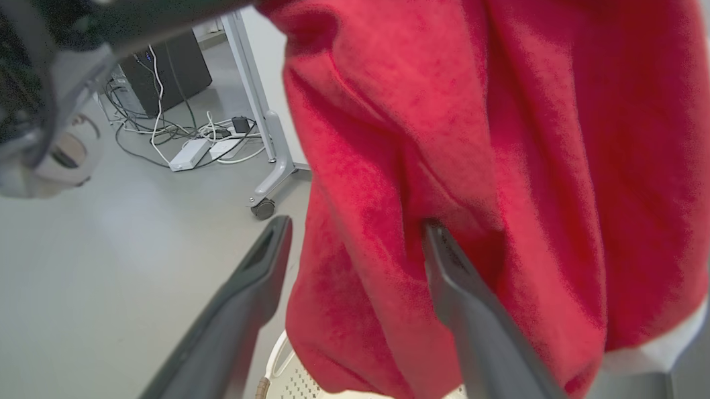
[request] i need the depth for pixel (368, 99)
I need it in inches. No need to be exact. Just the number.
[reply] 3
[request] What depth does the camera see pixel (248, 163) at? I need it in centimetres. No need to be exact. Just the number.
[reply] 120
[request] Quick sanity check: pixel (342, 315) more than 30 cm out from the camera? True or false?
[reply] False.
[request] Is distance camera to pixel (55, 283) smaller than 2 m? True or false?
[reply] True.
